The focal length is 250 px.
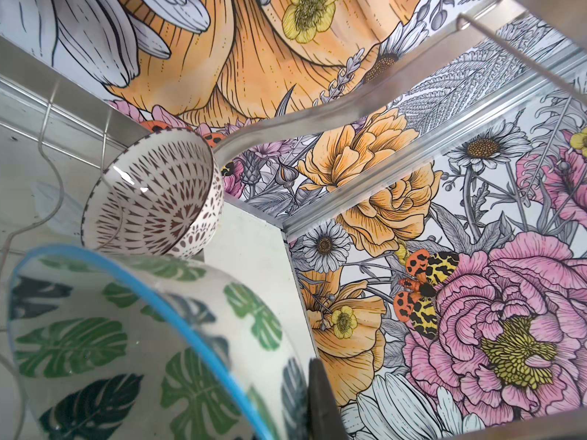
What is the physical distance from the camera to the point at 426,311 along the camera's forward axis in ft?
1.469

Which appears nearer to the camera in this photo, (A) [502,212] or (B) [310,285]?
(A) [502,212]

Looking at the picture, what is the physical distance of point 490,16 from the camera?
15.1 centimetres

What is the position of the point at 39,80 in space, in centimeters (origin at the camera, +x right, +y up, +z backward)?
(-19.1, 9.8, -19.5)

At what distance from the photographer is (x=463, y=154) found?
489 mm

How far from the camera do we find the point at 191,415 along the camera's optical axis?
0.111 m

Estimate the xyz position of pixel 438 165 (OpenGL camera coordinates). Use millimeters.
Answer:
(299, 102, -506)

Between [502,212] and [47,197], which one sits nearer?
[47,197]

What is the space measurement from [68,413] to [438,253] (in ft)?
1.707

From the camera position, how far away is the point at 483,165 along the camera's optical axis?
1.532ft

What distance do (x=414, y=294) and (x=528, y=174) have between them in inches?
10.98

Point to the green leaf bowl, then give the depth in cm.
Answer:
[126, 342], 11.3 cm

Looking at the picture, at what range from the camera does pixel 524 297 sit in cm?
38.5

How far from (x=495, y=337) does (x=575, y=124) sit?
364mm

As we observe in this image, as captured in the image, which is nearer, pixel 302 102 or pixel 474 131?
pixel 302 102

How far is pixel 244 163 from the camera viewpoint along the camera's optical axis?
429 mm

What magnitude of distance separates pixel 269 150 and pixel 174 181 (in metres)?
0.213

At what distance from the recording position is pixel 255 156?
0.421 meters
